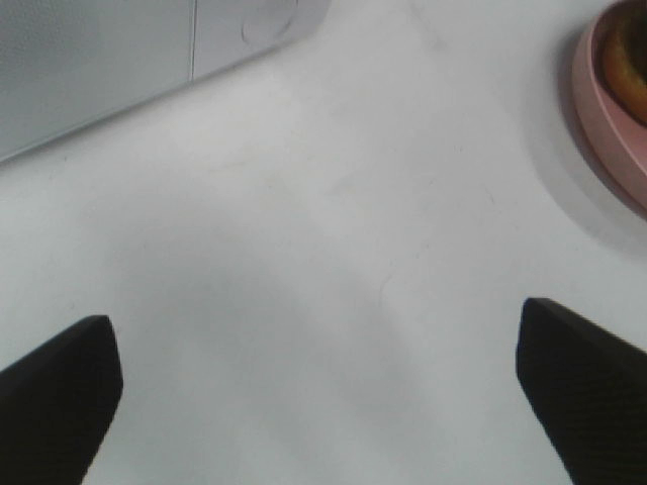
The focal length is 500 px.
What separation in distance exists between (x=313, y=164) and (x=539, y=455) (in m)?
0.213

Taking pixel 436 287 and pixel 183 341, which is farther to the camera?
pixel 436 287

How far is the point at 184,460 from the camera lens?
234mm

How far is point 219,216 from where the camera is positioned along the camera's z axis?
0.912 feet

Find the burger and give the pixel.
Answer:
[633, 52]

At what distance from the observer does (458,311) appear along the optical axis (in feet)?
0.991

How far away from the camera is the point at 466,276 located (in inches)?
12.28

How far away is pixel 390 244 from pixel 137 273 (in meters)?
0.145

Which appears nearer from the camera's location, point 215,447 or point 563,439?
point 563,439

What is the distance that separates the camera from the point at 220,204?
28.1 cm

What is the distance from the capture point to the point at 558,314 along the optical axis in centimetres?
10.7

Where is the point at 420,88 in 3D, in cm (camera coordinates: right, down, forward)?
(7.0, -9.3, 35.4)

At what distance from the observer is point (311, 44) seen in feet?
1.114

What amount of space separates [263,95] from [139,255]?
0.126m

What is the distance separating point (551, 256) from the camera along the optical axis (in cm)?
33.6

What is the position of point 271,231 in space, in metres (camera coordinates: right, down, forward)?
(-0.029, 0.007, 0.285)

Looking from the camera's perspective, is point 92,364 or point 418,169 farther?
point 418,169

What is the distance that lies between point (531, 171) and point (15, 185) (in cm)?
32.0
